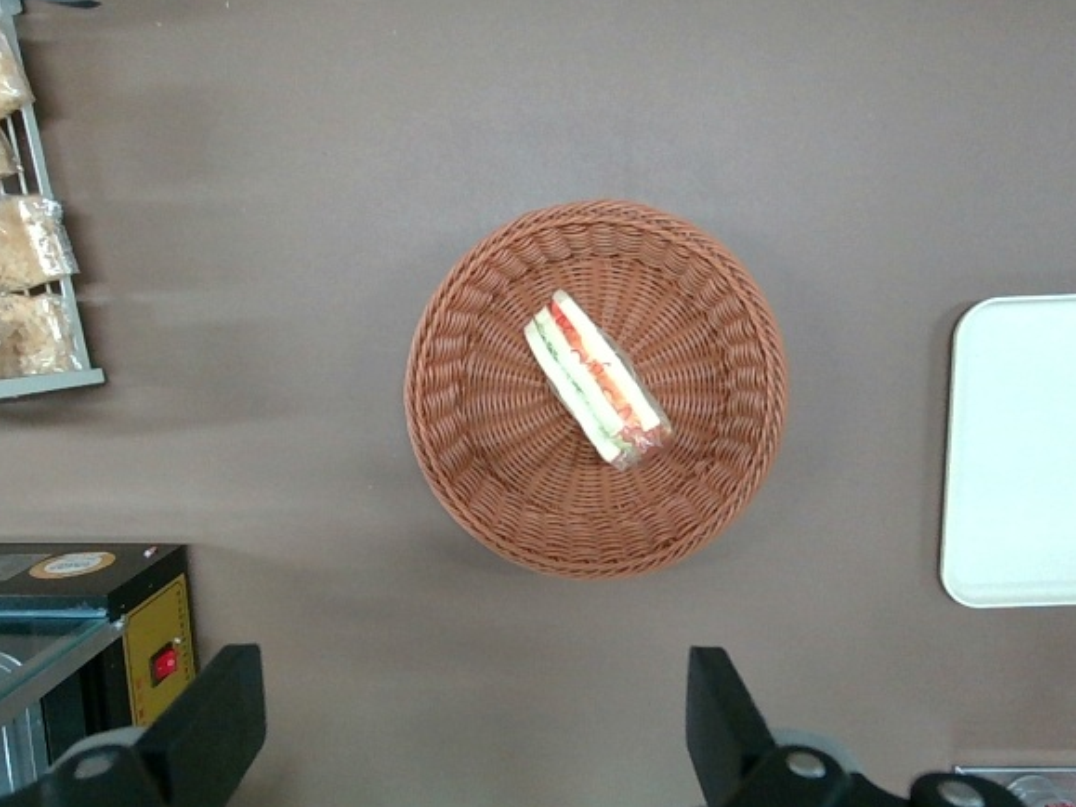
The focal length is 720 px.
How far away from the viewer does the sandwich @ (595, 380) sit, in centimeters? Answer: 51.2 centimeters
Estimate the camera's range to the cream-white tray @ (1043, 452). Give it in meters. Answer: 0.601 meters
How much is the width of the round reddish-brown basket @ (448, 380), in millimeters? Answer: 293 millimeters
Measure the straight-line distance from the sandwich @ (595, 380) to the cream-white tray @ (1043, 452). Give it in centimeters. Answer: 39.8 centimeters
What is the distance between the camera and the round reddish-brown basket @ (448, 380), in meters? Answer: 0.589 meters
